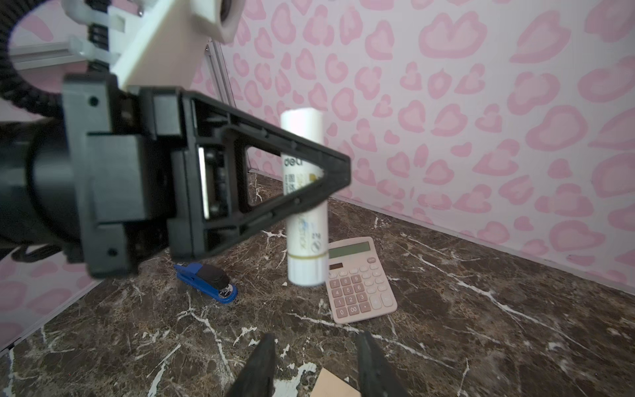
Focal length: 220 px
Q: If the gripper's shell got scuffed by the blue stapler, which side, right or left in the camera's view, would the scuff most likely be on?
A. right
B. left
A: B
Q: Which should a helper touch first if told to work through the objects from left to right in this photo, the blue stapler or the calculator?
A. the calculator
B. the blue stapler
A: B
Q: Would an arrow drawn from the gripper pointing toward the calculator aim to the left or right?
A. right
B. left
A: A
